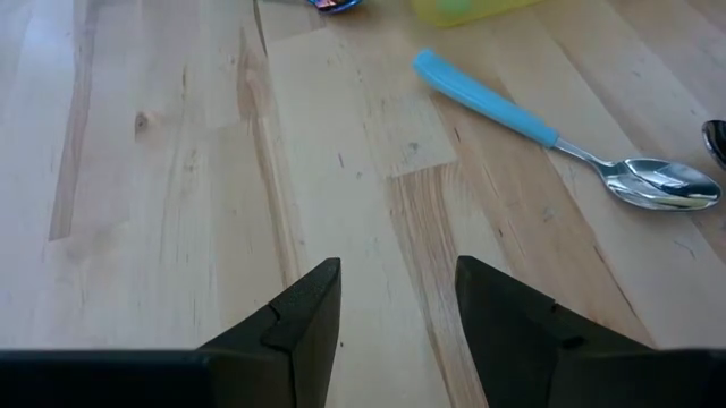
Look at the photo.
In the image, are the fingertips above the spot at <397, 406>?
Yes
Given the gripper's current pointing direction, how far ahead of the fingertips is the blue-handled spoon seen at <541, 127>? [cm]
Approx. 9.5 cm
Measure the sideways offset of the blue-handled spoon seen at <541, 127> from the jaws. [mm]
Right: 80 mm
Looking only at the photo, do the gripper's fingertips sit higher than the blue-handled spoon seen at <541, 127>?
No
